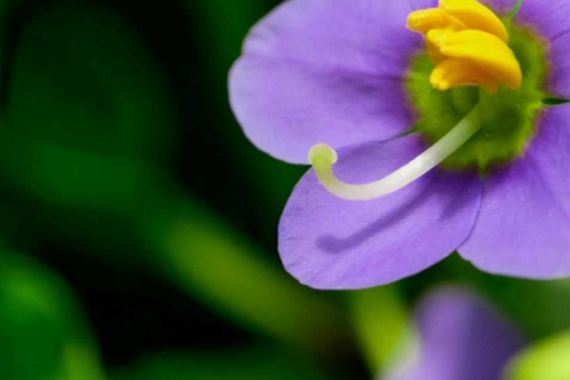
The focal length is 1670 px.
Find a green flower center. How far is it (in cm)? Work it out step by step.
Pixel: (494, 108)
Edge pixels: (422, 133), (544, 79)
Apparent size = sqrt((544 - 422)^2 + (133 - 79)^2) = 133 px
True size: about 1.0 cm
Depth = focal length * true size / apparent size = 1670 * 1.0 / 133 = 12.6 cm
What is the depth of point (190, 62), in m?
0.213
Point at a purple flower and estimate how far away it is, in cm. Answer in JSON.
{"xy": [510, 135], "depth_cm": 12.8}
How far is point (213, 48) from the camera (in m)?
0.206
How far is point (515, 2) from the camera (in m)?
0.130
